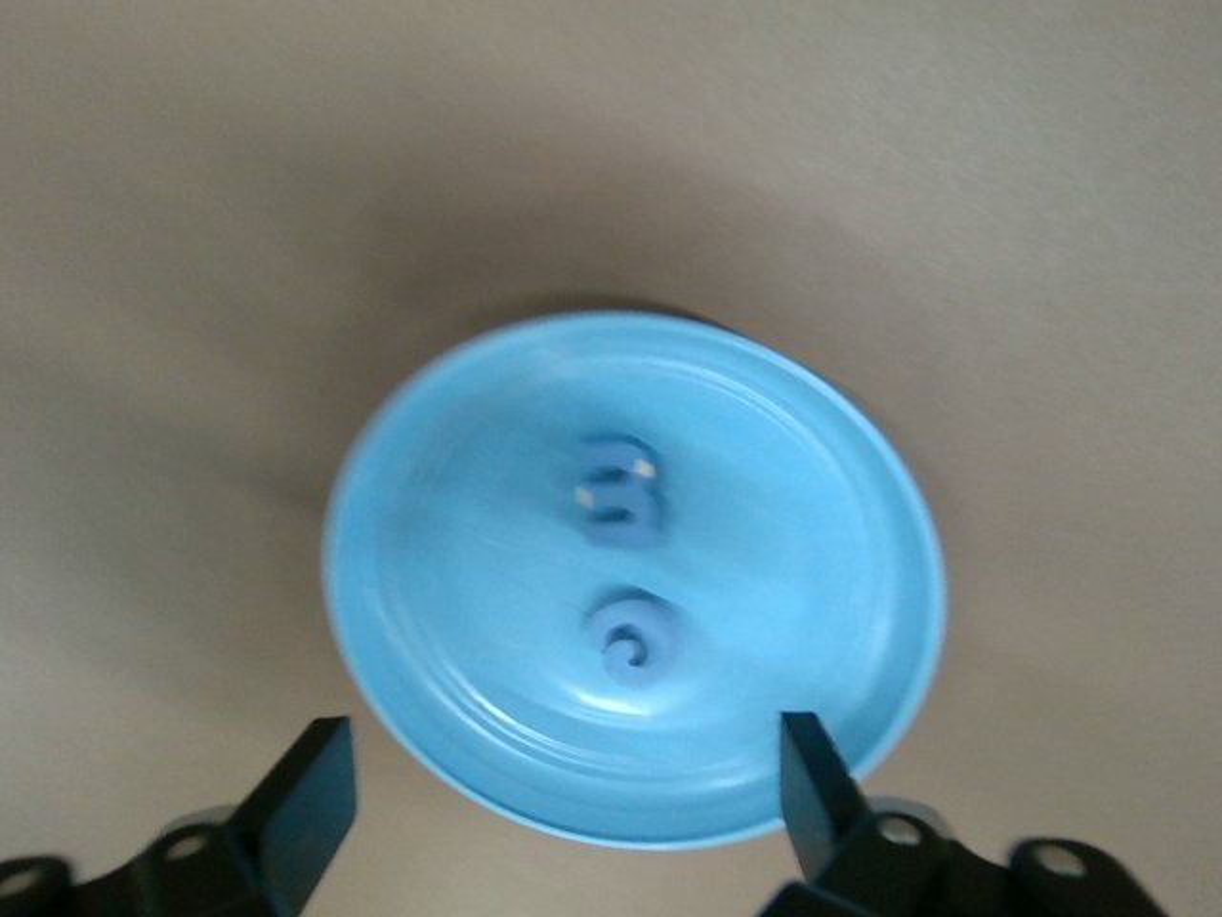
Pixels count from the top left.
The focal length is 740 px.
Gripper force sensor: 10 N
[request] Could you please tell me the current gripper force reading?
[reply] 10 N
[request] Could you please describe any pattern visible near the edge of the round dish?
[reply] It has thin concentric rings running around the inside of its rim.
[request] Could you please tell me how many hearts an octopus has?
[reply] Three hearts
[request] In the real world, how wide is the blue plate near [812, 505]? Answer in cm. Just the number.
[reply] 19.7
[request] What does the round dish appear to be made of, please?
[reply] It appears to be made of smooth, slightly shiny plastic.
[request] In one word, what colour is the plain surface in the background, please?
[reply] Beige
